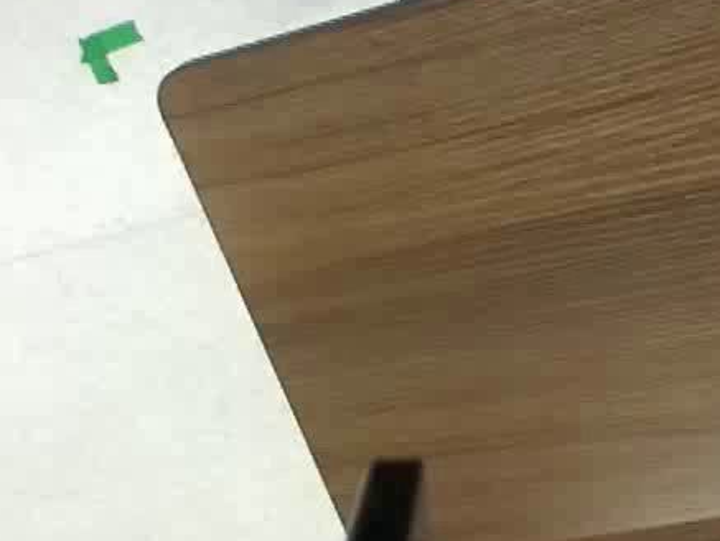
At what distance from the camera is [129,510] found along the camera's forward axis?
5.589 ft

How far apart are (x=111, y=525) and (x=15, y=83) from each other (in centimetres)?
62.2

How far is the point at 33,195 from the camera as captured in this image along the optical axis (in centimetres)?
151.5

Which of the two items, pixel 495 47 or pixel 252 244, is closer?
pixel 495 47

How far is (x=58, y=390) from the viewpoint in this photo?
5.374 ft

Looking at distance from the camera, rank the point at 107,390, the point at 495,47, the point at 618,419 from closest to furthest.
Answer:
the point at 495,47 → the point at 618,419 → the point at 107,390

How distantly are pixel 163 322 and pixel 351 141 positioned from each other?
1013 millimetres

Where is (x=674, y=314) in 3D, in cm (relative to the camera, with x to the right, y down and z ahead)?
(14.7, 2.0, 55.3)

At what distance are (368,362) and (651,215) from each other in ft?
0.539

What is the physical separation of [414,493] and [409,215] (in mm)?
432

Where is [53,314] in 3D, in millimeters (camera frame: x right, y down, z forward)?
(-373, 58, 1585)

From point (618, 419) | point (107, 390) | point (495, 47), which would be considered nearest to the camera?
point (495, 47)

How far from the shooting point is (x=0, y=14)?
4.669 ft

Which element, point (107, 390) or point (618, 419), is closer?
point (618, 419)

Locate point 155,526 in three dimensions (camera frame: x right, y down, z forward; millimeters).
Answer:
(-276, 354, 1707)

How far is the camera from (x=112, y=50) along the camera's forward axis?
1.404 meters

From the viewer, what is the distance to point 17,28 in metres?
1.425

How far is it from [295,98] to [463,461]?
0.202 metres

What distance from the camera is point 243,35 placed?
1353 millimetres

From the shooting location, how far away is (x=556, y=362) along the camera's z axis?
1.911 feet

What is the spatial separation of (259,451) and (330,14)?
0.586 metres

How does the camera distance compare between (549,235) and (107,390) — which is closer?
(549,235)

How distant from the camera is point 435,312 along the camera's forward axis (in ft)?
1.936
